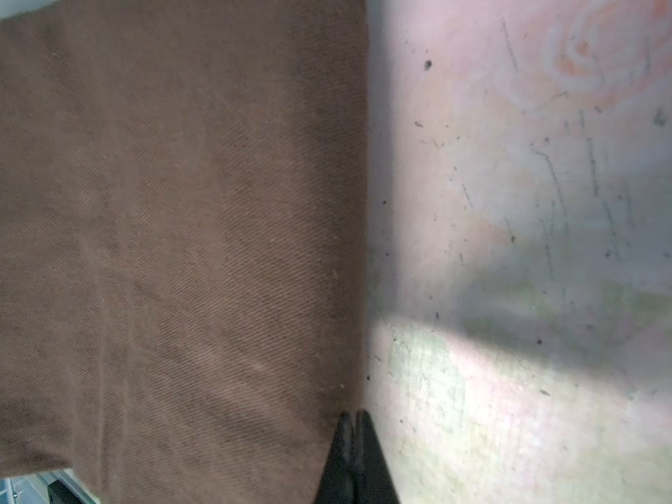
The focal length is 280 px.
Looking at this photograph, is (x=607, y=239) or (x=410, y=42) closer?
(x=607, y=239)

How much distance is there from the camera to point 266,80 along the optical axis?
0.356 ft

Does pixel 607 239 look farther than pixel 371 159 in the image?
No

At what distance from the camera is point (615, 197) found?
0.087 meters

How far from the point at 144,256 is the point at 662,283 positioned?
201 mm

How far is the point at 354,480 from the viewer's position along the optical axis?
0.217 feet

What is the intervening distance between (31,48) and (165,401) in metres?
0.192

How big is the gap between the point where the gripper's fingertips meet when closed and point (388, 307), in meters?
0.050

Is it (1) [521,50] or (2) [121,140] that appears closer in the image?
(1) [521,50]

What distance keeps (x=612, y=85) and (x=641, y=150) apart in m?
0.021

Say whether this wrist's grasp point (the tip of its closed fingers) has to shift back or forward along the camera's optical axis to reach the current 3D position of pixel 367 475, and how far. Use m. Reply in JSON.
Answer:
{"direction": "back", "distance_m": 0.028}

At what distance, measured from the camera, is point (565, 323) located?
0.097 metres

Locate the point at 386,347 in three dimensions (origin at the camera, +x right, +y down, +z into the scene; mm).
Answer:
(24, 43, 132)

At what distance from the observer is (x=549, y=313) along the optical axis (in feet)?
0.326

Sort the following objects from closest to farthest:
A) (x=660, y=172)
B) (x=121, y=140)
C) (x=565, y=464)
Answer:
1. (x=660, y=172)
2. (x=565, y=464)
3. (x=121, y=140)

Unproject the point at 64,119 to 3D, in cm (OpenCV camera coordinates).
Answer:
(-14.7, -6.7, 16.3)

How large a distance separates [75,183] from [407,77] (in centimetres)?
18.3

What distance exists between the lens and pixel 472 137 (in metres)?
0.105

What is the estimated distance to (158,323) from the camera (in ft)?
0.448

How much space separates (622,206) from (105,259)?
22.8 cm

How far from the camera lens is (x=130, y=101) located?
134 mm

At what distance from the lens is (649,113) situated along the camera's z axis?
0.082m

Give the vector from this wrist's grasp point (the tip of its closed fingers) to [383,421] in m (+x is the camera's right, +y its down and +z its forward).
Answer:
(0.020, 0.026, 0.045)

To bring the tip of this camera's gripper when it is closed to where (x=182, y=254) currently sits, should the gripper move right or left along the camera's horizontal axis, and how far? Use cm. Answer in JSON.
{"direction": "left", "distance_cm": 7.0}

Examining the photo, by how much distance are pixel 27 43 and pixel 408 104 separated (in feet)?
0.690

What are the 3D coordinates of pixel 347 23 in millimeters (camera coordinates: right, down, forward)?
(5, -80, 109)

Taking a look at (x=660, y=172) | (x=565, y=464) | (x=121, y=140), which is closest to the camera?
(x=660, y=172)
